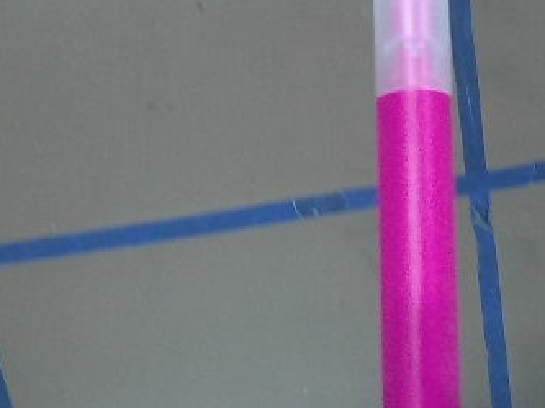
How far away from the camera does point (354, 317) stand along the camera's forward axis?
0.365 metres

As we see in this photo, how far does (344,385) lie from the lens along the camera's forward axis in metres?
0.376

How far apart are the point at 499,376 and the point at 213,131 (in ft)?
0.604

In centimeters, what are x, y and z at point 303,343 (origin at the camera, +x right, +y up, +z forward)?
(1.5, -6.7, 37.0)

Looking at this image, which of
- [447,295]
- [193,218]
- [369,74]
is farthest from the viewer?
[193,218]

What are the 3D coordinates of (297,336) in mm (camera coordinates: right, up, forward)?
(12, -64, 369)

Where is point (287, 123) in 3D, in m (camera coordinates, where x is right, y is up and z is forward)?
(0.007, 0.036, 0.340)

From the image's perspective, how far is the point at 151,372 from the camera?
37.8 cm

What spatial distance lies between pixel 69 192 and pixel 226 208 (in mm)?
70

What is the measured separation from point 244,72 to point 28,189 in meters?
0.110

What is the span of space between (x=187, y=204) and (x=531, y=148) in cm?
15.9

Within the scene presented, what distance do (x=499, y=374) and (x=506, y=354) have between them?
0.011m

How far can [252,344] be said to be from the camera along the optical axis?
14.63 inches

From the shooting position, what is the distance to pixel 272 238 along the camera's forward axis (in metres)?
0.356

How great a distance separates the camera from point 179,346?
1.226ft

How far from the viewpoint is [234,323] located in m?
0.369

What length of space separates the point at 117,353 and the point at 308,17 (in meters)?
0.182

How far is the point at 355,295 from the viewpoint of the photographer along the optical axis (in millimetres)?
362

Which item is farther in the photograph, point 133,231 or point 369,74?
point 133,231

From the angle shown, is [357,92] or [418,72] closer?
[418,72]

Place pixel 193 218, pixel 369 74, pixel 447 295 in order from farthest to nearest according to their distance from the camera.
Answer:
pixel 193 218 > pixel 369 74 > pixel 447 295

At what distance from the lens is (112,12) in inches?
13.00
